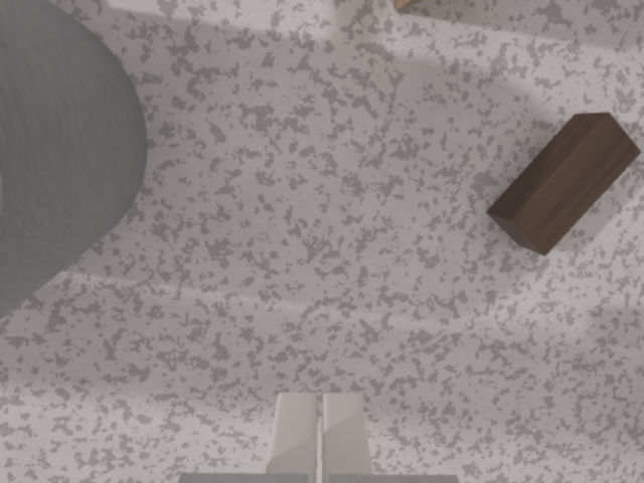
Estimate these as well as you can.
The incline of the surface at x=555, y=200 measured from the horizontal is 0°.
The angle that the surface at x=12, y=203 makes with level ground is 90°.
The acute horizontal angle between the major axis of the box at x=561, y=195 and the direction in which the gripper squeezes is 49°.
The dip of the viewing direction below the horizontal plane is 74°.
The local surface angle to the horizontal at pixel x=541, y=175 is 90°.
